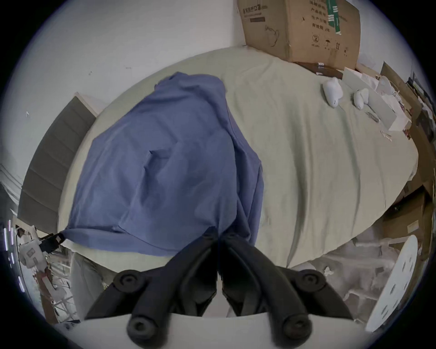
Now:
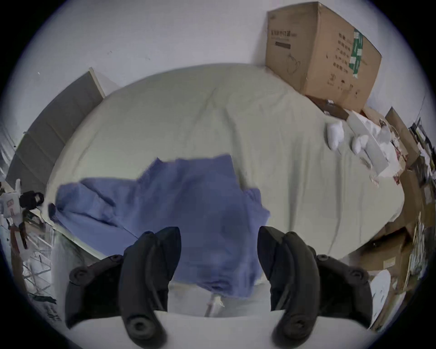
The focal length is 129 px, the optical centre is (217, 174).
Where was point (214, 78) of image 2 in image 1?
[196, 68]
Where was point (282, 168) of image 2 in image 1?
[281, 133]
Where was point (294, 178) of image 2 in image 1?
[297, 141]
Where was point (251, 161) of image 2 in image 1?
[244, 133]
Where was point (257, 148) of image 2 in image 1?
[249, 119]
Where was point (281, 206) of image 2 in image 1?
[288, 174]
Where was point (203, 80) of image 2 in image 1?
[185, 72]
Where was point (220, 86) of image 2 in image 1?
[203, 72]
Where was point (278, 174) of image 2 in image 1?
[277, 140]
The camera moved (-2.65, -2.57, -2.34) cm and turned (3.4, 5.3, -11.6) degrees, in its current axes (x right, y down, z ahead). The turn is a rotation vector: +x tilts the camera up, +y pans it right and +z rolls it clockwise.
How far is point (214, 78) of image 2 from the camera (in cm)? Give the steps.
Match in image 1: (196, 68)
Lens distortion: too large to triangulate
Estimated depth ≈ 52.0 cm
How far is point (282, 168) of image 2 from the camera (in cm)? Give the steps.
Match in image 1: (281, 133)
Lens distortion: too large to triangulate
Estimated depth ≈ 24.1 cm
